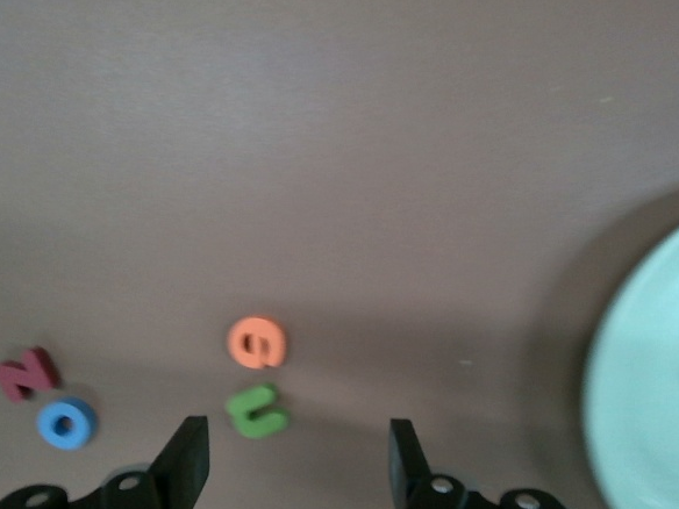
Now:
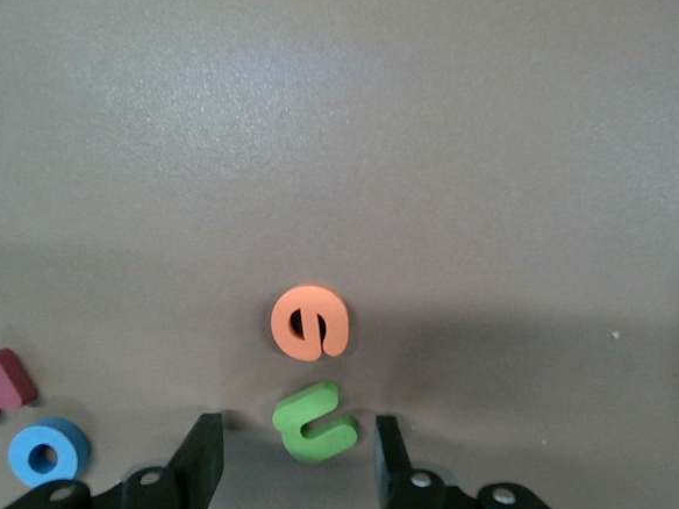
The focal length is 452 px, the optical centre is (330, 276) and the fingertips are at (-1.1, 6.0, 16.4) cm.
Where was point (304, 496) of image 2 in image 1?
[247, 462]
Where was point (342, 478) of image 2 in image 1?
[275, 449]
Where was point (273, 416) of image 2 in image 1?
[228, 405]
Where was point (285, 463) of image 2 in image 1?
[234, 437]
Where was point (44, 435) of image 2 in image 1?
[64, 409]
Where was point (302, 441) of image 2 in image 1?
[248, 423]
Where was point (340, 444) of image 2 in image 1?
[275, 426]
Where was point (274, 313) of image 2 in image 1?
[232, 335]
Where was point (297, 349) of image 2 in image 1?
[247, 360]
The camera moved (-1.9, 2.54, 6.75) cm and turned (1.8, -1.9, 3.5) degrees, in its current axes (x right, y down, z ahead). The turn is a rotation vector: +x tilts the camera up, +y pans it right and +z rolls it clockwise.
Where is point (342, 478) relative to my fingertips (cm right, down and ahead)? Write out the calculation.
Same point in image 1: (275, 449)
Lens distortion: small
Corrected for the turn = (275, 449) rotated by (-1.8, 1.9, -3.5) degrees = (301, 468)
Disparity in x = 301 - 342 = -41 px
Pixels from centre = 301 - 330 = -29 px
Depth = (focal length * move right - pixels from centre * move ahead) / disparity = (452 * (-1.9) - (-29) * 6.75) / (-41) = (-858.8 - (-195.75)) / (-41) = -663.05 / (-41) = 16.2 cm
Right of the camera = (x - centre x) * depth / focal length = (342 - 330) * 16.2 / 452 = 0.4 cm
Down from the camera = (y - centre y) * depth / focal length = (478 - 276) * 16.2 / 452 = 7.2 cm
Offset = (right, down, depth) - fingertips = (0.4, 7.2, 16.2) - (-1.1, 6.0, 16.4) = (1.5, 1.2, -0.2) cm
Between the fingers? maybe
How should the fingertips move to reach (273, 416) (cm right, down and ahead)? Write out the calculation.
Same point in image 1: (228, 405)
Lens distortion: small
Corrected for the turn = (228, 405) rotated by (-1.8, 1.9, -3.5) degrees = (251, 425)
Disparity in x = 251 - 273 = -22 px
Pixels from centre = 251 - 330 = -79 px
Depth = (focal length * move right - pixels from centre * move ahead) / disparity = (452 * (-1.9) - (-79) * 6.75) / (-22) = (-858.8 - (-533.25)) / (-22) = -325.55 / (-22) = 14.8 cm
Right of the camera = (x - centre x) * depth / focal length = (273 - 330) * 14.8 / 452 = -1.9 cm
Down from the camera = (y - centre y) * depth / focal length = (416 - 276) * 14.8 / 452 = 4.6 cm
Offset = (right, down, depth) - fingertips = (-1.9, 4.6, 14.8) - (-1.1, 6.0, 16.4) = (-0.8, -1.4, -1.6) cm
Between the fingers? maybe
